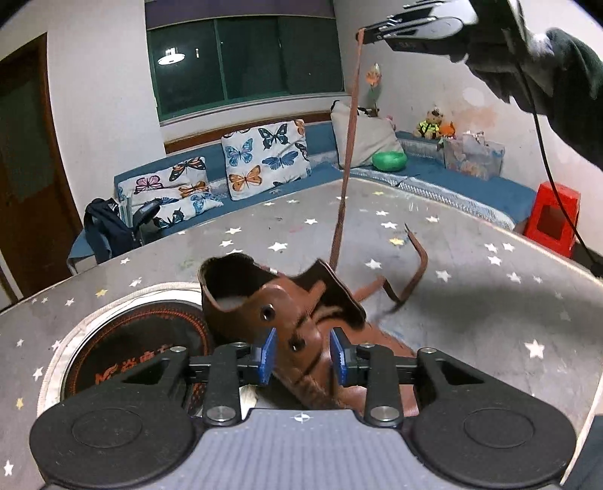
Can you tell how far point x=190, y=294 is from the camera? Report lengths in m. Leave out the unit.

0.372

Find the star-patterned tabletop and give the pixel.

x=470, y=271

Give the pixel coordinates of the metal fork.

No metal fork in this image.

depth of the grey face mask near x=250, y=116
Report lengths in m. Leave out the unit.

Not in the image.

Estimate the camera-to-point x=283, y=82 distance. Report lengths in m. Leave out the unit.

2.526

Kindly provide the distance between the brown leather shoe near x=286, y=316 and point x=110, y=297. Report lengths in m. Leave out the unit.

0.366

